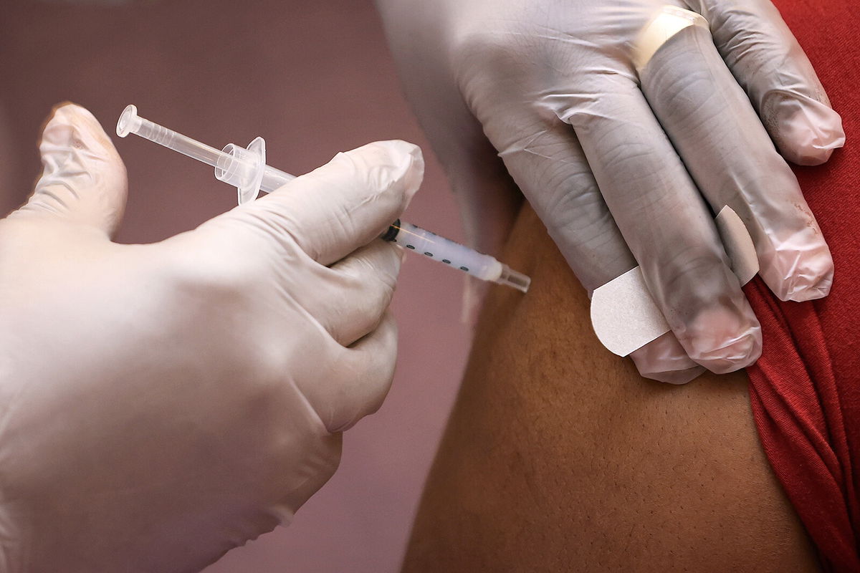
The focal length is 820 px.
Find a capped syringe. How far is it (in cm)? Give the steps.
Position in the image: (271, 177)
Endpoints: (120, 116), (525, 284)
Size in pixels = √((525 - 120)² + (284 - 116)²) = 438 px
Real size ≈ 10.5 cm
Distance from the camera = focal length · real size / size in pixels = 820 · 10.5 / 438 = 19.7 cm
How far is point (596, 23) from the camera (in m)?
0.188
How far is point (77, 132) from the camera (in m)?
0.199
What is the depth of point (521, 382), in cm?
20.5
